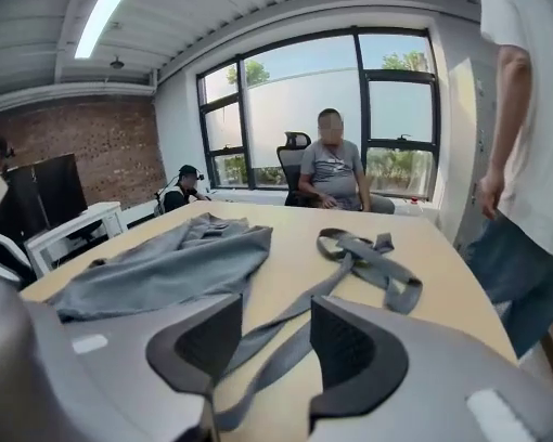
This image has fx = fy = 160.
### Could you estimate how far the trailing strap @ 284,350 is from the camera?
14.9 cm

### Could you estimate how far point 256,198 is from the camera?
232.7 cm

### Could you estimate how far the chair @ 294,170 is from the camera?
148.5 cm

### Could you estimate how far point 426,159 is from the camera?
146.9 cm

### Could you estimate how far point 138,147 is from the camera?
237.2 cm

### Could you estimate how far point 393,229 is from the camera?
37.3 cm

